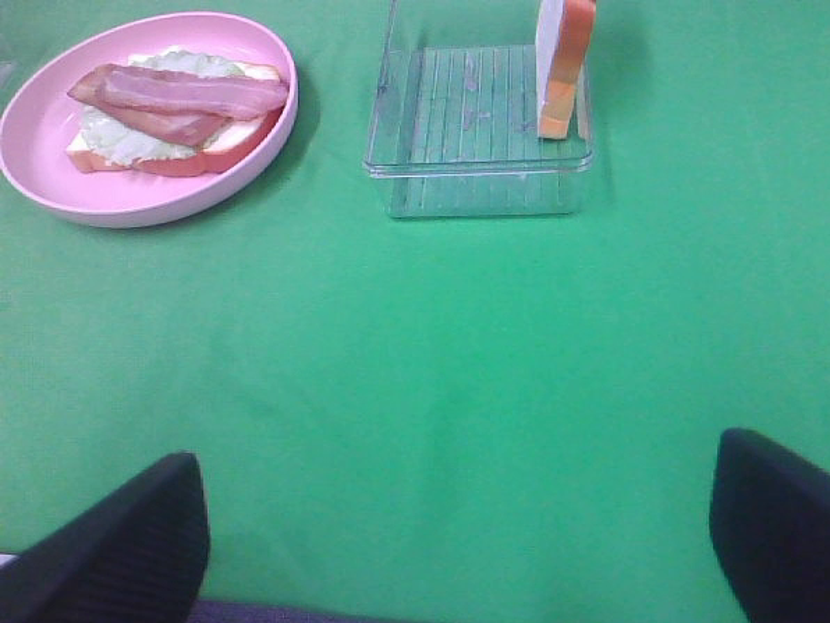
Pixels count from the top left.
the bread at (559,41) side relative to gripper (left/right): right
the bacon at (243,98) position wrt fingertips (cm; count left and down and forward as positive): +12.7, -3.8, +38.8
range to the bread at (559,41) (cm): 39.7
